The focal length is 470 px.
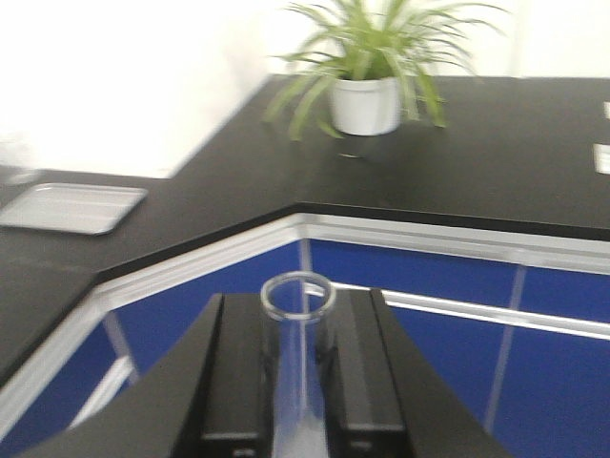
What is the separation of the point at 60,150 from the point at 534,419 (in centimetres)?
112.6

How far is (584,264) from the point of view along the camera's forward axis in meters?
0.752

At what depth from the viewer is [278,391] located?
0.330 ft

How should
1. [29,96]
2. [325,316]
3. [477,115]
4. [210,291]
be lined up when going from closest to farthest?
[325,316] < [210,291] < [29,96] < [477,115]

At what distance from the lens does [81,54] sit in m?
0.841

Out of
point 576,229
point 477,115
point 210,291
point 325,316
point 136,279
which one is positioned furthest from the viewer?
point 477,115

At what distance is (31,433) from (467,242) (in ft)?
2.362

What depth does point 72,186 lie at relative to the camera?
3.117 ft

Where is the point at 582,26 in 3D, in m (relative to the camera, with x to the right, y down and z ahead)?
(0.723, -0.465, 1.195)

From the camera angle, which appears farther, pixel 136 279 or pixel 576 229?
pixel 136 279

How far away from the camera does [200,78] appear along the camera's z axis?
1058mm

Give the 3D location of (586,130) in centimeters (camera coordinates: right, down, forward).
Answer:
(60.3, -16.6, 98.6)

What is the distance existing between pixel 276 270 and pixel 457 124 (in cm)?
52.5

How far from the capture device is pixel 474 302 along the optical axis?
0.860 metres

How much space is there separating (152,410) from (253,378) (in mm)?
22

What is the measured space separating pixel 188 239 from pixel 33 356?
0.878 feet

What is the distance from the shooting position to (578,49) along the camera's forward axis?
1.225 metres

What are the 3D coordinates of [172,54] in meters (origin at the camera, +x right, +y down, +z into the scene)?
(-0.247, -0.309, 0.938)

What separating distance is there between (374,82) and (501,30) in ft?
1.732

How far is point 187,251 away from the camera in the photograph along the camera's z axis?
0.785 metres

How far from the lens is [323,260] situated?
91.5cm

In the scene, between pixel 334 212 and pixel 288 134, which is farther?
pixel 288 134

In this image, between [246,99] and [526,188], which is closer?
[526,188]
